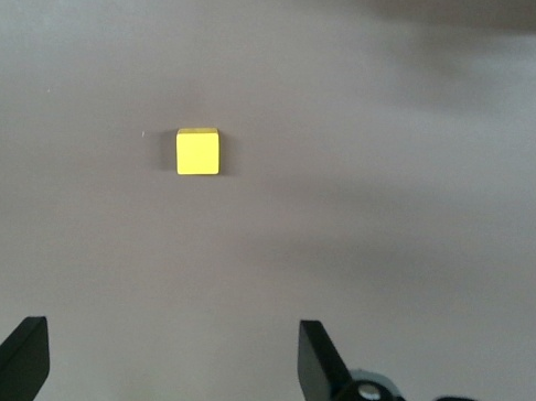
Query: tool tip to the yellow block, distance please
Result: 35.4 centimeters
